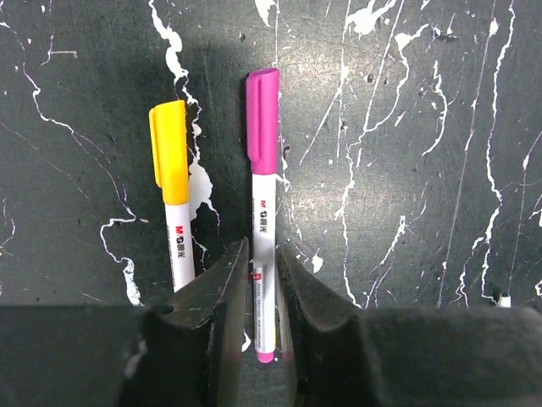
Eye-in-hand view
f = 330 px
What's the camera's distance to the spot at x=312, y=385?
The camera is separated from the spot at x=312, y=385 by 6.3 centimetres.
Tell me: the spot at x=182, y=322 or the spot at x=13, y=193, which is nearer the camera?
For the spot at x=182, y=322 versus the spot at x=13, y=193, closer to the camera is the spot at x=182, y=322.
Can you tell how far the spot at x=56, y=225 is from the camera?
The spot at x=56, y=225 has a depth from the camera of 14.7 centimetres.
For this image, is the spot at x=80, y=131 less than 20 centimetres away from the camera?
yes
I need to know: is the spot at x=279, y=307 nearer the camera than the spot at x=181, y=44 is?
no
